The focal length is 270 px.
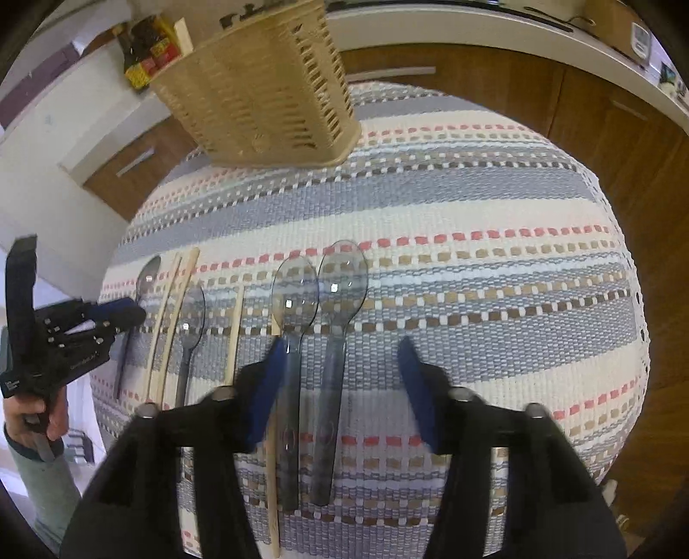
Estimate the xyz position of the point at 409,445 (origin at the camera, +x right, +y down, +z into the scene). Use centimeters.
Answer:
(3.7, 9.3, 12.4)

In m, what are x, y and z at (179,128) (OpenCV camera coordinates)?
(-0.279, -0.257, 0.331)

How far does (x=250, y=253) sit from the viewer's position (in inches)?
8.02

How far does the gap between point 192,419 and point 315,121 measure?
0.203 meters

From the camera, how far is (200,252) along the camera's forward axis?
22.2 cm

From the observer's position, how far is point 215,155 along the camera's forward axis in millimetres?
255

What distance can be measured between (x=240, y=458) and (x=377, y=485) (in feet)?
0.301

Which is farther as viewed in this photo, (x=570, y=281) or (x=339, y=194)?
(x=339, y=194)

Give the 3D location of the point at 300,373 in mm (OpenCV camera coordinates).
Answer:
(-27, 59, 156)

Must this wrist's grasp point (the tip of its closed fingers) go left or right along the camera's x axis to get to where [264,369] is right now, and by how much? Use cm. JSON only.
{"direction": "left", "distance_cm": 3.2}

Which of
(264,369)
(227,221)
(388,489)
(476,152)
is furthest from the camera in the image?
(227,221)

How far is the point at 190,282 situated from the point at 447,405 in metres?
0.222

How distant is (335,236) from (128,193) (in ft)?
1.919

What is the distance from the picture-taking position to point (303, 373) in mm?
156

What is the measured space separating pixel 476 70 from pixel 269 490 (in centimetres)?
50.3

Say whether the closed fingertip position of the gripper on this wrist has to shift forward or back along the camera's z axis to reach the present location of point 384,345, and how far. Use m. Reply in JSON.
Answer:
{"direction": "forward", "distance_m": 0.023}

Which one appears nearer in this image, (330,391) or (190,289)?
(330,391)

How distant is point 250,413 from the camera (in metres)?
0.074

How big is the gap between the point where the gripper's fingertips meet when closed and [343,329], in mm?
33

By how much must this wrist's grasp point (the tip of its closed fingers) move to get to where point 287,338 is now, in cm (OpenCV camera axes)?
(-3.8, 0.2, 3.8)

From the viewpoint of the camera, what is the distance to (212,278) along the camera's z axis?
204 mm

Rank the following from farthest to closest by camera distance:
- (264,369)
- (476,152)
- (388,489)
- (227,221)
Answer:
(227,221)
(476,152)
(388,489)
(264,369)

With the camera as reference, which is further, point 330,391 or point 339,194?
point 339,194

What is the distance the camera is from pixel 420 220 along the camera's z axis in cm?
17.8

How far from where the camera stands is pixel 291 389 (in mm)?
153

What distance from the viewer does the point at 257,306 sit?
183mm

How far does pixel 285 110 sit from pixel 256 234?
0.105m
